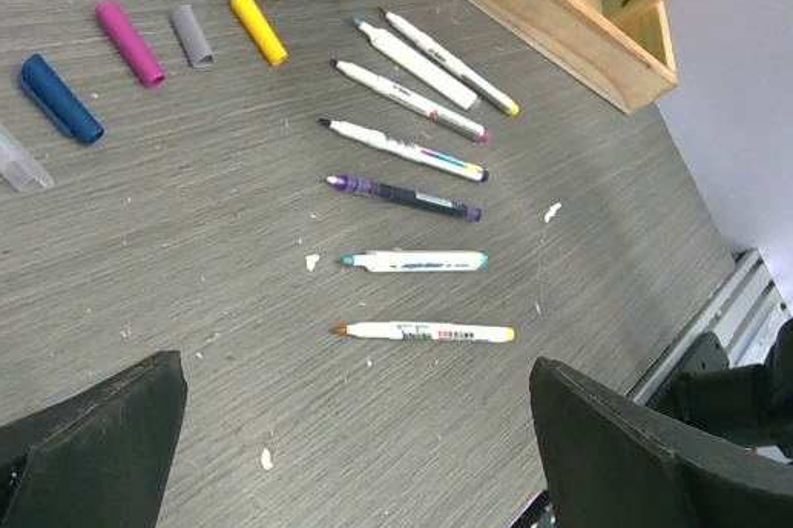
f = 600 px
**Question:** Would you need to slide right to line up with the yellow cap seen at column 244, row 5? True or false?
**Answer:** false

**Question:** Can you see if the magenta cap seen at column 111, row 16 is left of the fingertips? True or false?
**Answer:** true

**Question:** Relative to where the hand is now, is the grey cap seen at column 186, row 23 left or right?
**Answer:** left

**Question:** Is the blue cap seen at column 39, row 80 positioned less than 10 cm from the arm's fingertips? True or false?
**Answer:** false

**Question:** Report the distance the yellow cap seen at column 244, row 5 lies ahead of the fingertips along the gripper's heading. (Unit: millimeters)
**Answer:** around 260 mm

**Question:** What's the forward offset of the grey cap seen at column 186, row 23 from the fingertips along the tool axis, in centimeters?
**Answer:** around 22.6 cm

